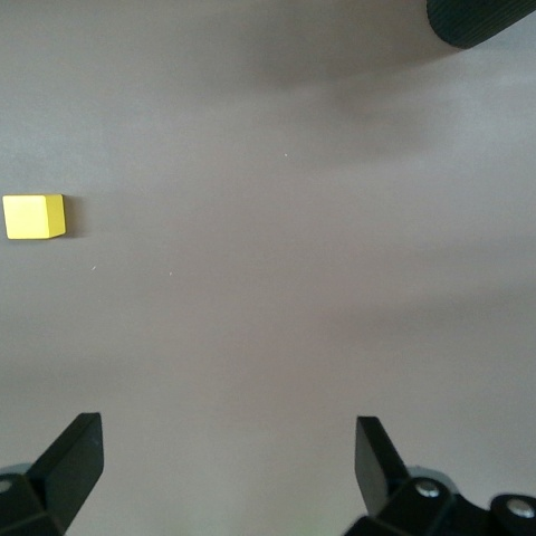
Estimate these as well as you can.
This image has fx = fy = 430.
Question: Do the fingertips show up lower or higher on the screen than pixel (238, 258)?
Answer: lower

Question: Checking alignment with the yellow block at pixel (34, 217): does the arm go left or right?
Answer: left

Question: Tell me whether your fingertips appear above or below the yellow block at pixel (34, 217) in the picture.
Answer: below

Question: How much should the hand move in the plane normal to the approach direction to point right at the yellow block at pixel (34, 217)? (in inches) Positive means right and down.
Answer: [-9.8, -3.2]

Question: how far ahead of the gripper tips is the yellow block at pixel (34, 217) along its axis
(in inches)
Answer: 13.7

